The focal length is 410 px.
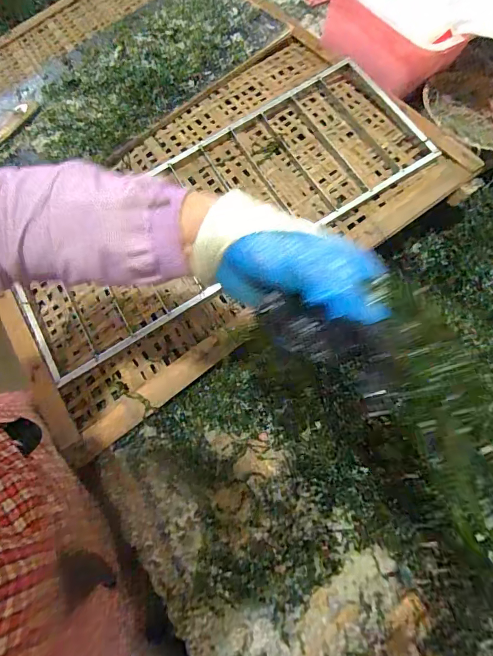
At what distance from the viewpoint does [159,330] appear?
65.0cm

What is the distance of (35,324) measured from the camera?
0.652 metres

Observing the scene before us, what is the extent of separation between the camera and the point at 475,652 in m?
0.591

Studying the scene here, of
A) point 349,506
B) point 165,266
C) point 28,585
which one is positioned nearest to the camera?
point 28,585

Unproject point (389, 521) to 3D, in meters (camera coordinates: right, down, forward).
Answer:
(0.177, 0.237, 0.600)

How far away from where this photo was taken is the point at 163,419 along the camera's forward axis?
64.5 centimetres

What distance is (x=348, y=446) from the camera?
622 millimetres

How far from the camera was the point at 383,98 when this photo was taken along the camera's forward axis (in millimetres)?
708

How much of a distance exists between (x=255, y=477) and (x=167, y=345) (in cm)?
22.5

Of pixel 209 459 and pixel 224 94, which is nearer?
pixel 209 459

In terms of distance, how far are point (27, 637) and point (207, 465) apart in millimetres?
404

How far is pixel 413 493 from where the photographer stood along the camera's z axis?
1.919ft

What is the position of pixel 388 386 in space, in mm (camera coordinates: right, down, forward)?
(196, 75, 626)

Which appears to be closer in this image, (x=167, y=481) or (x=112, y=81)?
(x=167, y=481)

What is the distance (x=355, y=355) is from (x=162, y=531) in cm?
35.8

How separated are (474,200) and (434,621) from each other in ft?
2.267

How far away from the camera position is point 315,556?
59.9 centimetres

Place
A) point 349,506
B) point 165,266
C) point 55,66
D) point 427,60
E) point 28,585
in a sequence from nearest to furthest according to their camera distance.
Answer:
1. point 28,585
2. point 165,266
3. point 349,506
4. point 427,60
5. point 55,66

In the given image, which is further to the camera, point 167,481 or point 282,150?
point 282,150

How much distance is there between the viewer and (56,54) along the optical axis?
2.661 feet

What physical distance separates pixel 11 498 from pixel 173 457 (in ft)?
1.203

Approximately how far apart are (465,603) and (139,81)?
3.062ft

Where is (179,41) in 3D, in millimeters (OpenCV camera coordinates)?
(-137, -589, 738)
